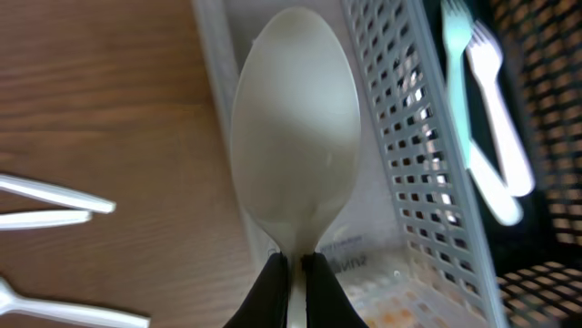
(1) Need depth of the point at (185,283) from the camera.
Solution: Approx. 23.8 centimeters.
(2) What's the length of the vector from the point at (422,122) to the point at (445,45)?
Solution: Approx. 10.9 centimeters.
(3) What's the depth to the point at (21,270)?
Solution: Approx. 23.0 centimeters.
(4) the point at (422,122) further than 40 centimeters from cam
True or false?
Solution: False.
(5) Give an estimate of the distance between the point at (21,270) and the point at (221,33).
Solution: Approx. 24.8 centimeters.
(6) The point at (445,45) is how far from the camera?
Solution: Approx. 25.0 centimeters.
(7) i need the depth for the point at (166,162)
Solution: Approx. 24.3 centimeters.
